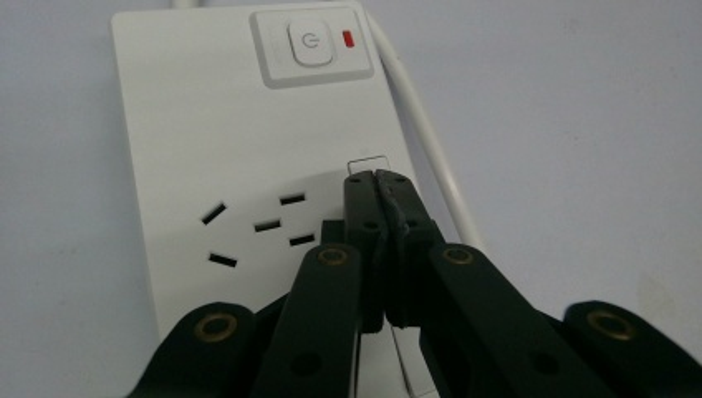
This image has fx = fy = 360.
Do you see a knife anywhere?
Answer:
no
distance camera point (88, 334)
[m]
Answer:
approx. 0.111 metres
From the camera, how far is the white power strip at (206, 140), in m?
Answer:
approx. 0.109 metres
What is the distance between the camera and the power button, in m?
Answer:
approx. 0.122 metres
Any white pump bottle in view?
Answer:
no
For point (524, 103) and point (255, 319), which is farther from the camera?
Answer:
point (524, 103)
